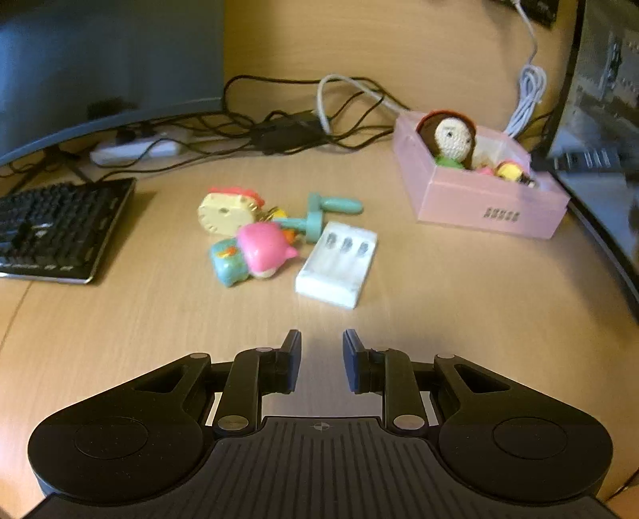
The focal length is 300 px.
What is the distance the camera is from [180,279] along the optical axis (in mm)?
227

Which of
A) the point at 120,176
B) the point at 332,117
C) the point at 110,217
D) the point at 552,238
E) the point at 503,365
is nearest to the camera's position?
the point at 503,365

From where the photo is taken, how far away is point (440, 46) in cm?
34.4

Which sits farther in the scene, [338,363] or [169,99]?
[169,99]

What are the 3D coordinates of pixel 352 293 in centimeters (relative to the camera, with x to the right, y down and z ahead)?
(2.1, 2.2, 21.1)

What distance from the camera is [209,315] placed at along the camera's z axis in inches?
8.11

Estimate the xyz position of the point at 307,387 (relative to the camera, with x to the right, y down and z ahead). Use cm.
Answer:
(-0.9, 7.8, 17.5)

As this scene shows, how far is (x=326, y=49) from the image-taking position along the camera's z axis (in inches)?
13.89

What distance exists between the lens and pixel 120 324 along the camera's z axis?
0.191 metres

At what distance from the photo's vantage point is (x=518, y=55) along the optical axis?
0.332 meters

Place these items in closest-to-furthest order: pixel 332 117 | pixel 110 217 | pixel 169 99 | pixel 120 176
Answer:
pixel 110 217 < pixel 169 99 < pixel 120 176 < pixel 332 117

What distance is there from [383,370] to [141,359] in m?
0.172

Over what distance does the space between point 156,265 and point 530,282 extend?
14.08 inches

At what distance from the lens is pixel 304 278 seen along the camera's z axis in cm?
21.8

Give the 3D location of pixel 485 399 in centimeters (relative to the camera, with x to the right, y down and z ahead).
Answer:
(4.3, 3.6, 6.4)

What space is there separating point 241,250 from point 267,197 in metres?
0.116

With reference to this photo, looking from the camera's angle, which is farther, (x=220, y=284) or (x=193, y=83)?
(x=193, y=83)

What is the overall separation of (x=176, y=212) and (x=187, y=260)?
7.9 cm

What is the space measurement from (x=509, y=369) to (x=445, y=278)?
0.321 ft

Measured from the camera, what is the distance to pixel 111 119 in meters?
0.264

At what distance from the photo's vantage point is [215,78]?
0.842 ft

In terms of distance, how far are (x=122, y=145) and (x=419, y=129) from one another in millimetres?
428

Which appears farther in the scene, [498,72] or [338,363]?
[498,72]
